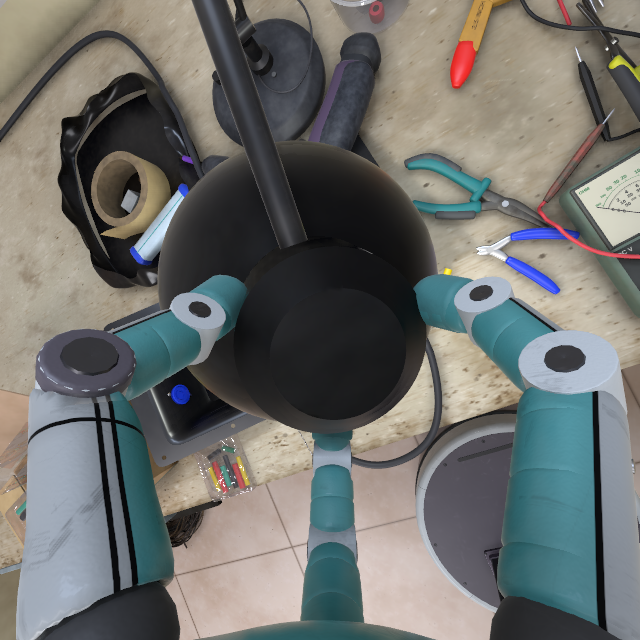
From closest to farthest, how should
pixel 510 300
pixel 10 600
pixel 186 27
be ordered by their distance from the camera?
pixel 510 300 → pixel 186 27 → pixel 10 600

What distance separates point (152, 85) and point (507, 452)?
41.02 inches

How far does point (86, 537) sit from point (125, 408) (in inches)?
0.80

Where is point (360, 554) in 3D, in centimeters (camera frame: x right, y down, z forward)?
(14.6, 84.6, 124.6)

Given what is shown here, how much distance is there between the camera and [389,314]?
0.301ft

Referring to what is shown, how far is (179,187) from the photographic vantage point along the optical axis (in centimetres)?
51.0

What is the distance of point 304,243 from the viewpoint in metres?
0.111

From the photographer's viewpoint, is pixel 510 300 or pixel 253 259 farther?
pixel 253 259

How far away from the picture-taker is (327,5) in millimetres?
450

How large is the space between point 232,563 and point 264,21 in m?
1.722

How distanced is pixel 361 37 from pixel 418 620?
160.8 cm

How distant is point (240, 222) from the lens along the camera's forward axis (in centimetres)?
13.7

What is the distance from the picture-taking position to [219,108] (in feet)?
1.574

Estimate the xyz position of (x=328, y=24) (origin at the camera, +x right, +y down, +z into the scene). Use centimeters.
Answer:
(1.1, -38.6, 45.2)

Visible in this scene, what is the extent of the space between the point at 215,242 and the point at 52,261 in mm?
672

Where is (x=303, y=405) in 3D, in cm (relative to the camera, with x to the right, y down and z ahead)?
(-0.5, 2.3, 9.5)

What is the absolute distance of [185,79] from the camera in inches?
20.60

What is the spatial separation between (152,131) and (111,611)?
2.141ft

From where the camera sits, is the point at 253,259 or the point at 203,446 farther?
the point at 203,446

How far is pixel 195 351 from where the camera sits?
0.082 m

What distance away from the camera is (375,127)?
1.447 feet

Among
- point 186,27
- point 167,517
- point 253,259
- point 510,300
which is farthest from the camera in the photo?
point 167,517

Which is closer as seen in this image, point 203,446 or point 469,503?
point 203,446
